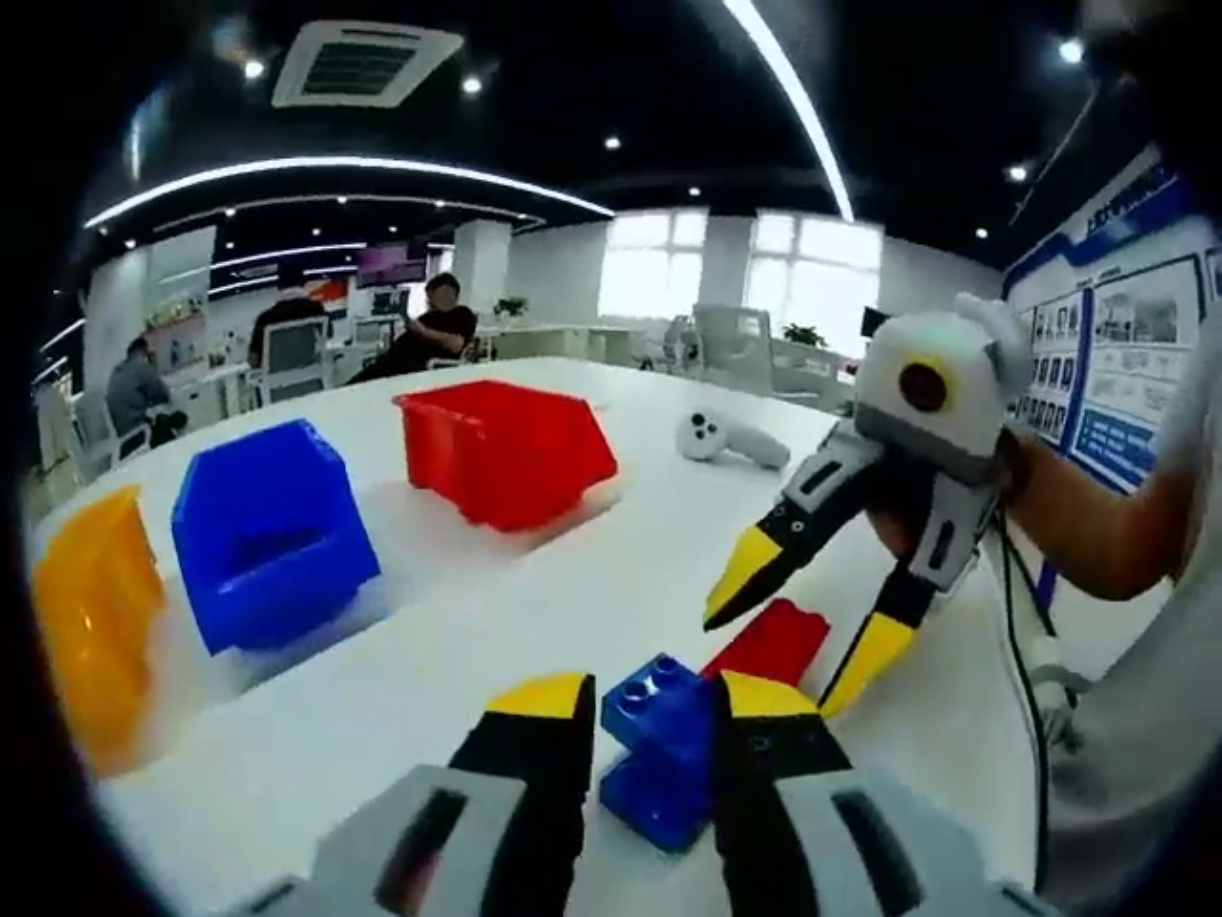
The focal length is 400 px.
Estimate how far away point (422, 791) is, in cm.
4.5
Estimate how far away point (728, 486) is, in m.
0.393
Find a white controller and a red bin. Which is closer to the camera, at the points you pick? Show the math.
White controller: at (707, 434), depth: about 44.5 cm
Red bin: at (516, 453), depth: about 26.2 cm
Compare the depths: 26.2 < 44.5
Closer: red bin
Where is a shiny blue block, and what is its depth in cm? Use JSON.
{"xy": [659, 711], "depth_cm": 11.7}
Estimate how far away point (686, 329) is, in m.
4.161
